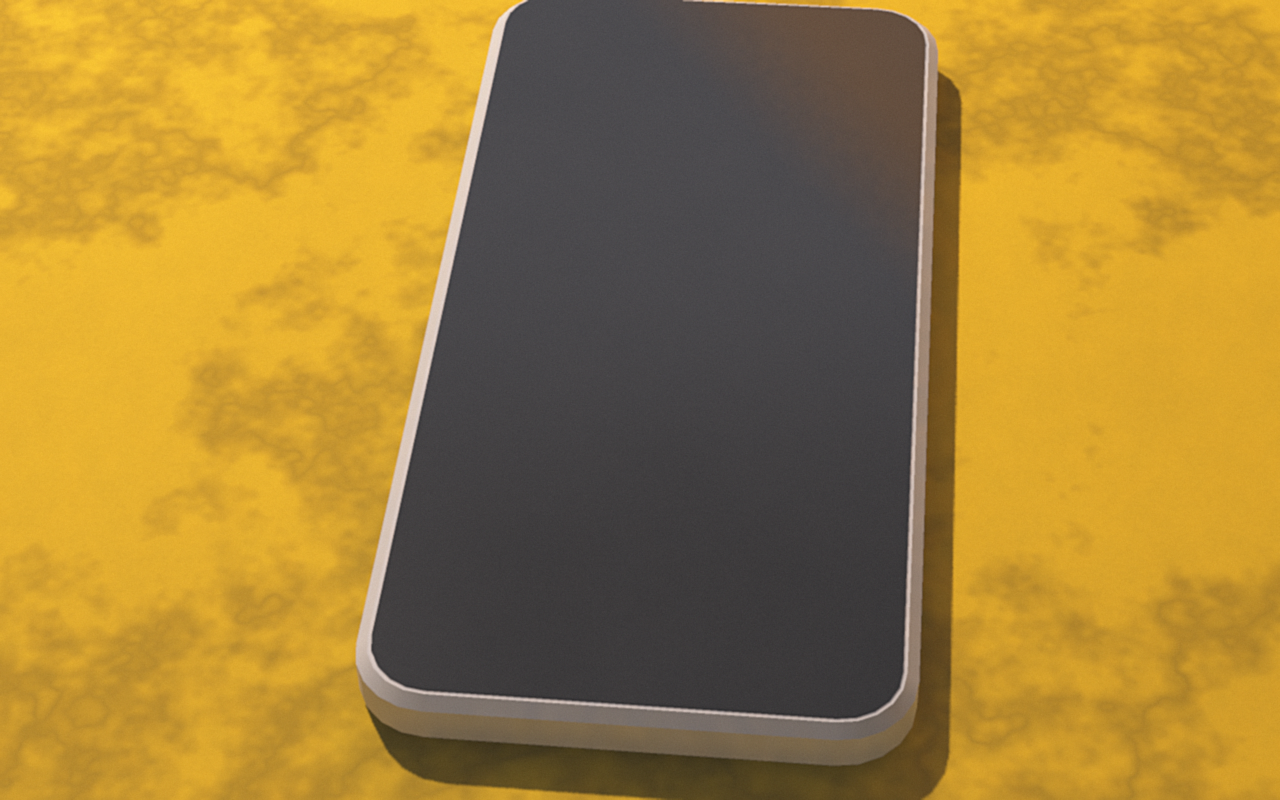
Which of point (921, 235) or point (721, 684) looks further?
point (921, 235)

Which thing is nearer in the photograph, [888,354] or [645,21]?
[888,354]

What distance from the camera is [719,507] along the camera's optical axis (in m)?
0.336

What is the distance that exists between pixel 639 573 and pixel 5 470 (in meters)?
0.090

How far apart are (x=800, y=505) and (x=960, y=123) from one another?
91mm

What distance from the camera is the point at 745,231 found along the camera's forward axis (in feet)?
1.222

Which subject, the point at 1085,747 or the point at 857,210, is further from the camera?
the point at 857,210

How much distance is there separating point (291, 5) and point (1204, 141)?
146mm

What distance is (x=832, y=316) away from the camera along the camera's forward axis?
1.181ft

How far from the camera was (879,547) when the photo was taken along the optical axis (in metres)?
0.330

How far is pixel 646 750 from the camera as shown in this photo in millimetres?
317

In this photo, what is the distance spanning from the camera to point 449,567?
1.080ft

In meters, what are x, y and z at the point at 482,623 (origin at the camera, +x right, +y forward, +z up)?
(-0.019, 0.323, -0.027)

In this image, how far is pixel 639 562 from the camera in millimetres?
329

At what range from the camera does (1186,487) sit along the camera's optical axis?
1.142 feet

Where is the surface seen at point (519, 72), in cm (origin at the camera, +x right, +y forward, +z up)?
(-1.8, 39.9, 5.0)

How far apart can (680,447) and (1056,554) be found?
0.166ft
